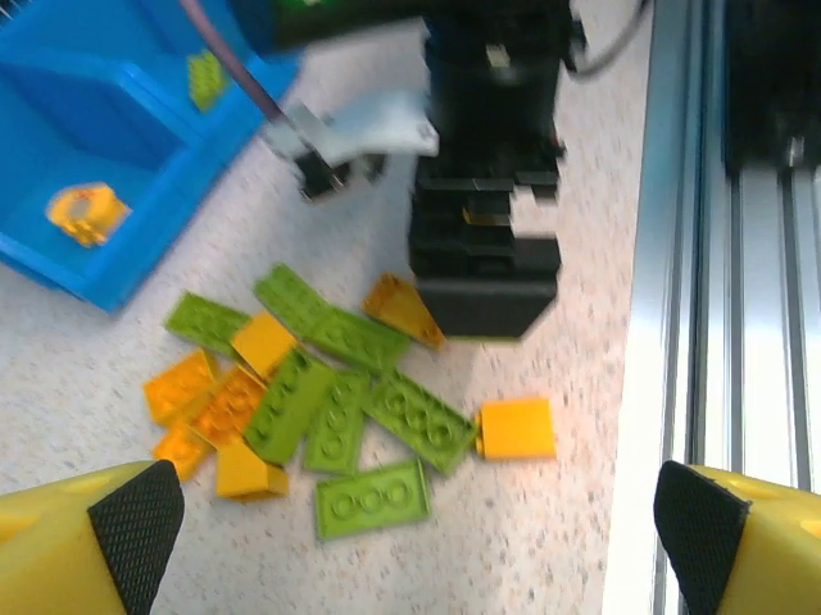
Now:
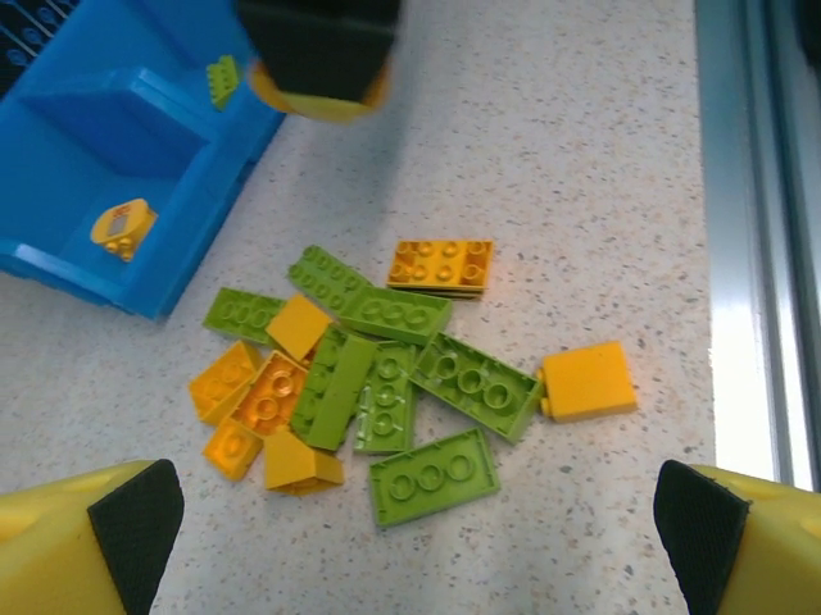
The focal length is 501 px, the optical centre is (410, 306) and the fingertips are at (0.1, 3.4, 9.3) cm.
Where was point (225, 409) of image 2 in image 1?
[179, 413]
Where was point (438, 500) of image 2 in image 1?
[375, 520]
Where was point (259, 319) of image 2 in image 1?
[222, 330]
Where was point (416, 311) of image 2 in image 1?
[374, 343]
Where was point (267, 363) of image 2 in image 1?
[228, 375]
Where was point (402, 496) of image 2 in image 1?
[343, 513]
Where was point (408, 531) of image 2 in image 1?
[345, 545]
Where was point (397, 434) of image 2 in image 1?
[344, 457]
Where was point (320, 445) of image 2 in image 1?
[272, 459]
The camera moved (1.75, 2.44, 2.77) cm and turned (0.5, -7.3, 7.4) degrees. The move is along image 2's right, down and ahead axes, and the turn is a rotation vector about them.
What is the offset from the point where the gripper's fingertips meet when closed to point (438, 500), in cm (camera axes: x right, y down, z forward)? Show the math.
Match in image 1: (375, 520)
Lens distortion: small
Without the rotation = (375, 520) rotated by (-0.5, 7.3, -7.4) degrees = (467, 524)
Parallax in x = 467 - 438 = 29 px
Pixels from centre = 467 - 410 = 57 px
Depth = (focal length * move right - pixels from centre * move ahead) / parallax = (501 * 1.75 - 57 * 2.77) / 29 = (876.75 - 157.89) / 29 = 718.86 / 29 = 24.8 cm
Right of the camera = (x - centre x) * depth / focal length = (438 - 410) * 24.8 / 501 = 1.4 cm
Down from the camera = (y - centre y) * depth / focal length = (500 - 306) * 24.8 / 501 = 9.6 cm
Offset = (right, down, depth) - fingertips = (1.4, 9.6, 24.8) - (0.1, 3.4, 9.3) = (1.3, 6.2, 15.5) cm
Between the fingers? no
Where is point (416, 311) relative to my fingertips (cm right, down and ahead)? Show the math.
Match in image 1: (374, 343)
Lens distortion: small
Without the rotation = (374, 343) rotated by (-0.5, 7.3, -7.4) degrees = (443, 348)
Parallax in y = 348 - 311 = 37 px
Pixels from centre = 348 - 306 = 42 px
Depth = (focal length * move down - pixels from centre * move ahead) / parallax = (501 * 2.44 - 42 * 2.77) / 37 = (1222.44 - 116.34) / 37 = 1106.1 / 37 = 29.9 cm
Right of the camera = (x - centre x) * depth / focal length = (416 - 410) * 29.9 / 501 = 0.4 cm
Down from the camera = (y - centre y) * depth / focal length = (311 - 306) * 29.9 / 501 = 0.3 cm
Offset = (right, down, depth) - fingertips = (0.4, 0.3, 29.9) - (0.1, 3.4, 9.3) = (0.3, -3.1, 20.6) cm
Between the fingers? no
